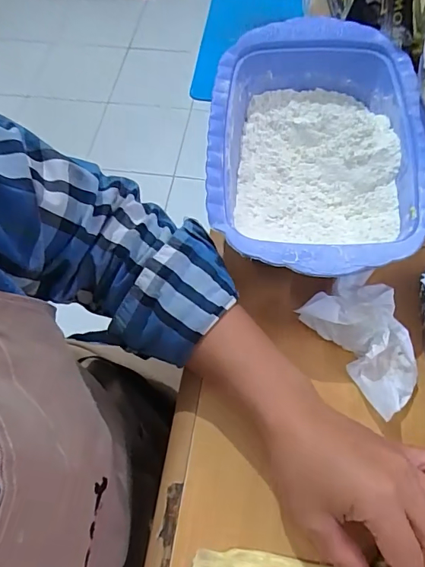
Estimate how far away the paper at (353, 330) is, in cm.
33.4
